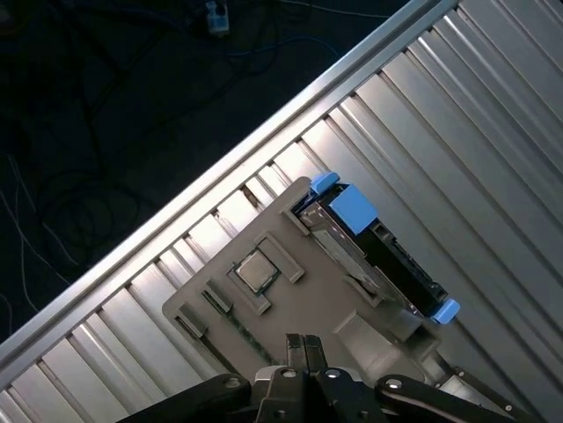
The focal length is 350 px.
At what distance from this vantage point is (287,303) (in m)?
0.36

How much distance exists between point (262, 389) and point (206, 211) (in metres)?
0.28

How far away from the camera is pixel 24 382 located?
355mm

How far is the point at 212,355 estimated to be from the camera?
35.0 centimetres

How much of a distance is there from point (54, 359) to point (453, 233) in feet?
1.45

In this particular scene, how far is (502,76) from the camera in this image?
38.9 cm

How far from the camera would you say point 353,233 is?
21.8 centimetres

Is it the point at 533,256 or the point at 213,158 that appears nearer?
the point at 533,256

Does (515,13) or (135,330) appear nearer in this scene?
(135,330)

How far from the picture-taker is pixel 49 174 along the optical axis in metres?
1.16

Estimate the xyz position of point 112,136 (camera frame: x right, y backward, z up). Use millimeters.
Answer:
(-570, -1163, 269)

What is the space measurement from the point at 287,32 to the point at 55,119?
846mm

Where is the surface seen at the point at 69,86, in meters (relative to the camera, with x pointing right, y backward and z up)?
(-0.716, -1.165, 0.437)

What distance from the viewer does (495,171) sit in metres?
0.38

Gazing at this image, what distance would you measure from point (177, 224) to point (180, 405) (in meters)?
0.29

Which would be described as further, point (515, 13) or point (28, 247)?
point (28, 247)

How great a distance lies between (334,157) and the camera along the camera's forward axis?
37.9 centimetres

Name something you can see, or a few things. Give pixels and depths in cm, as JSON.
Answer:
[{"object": "holder", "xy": [310, 300], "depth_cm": 36.2}]
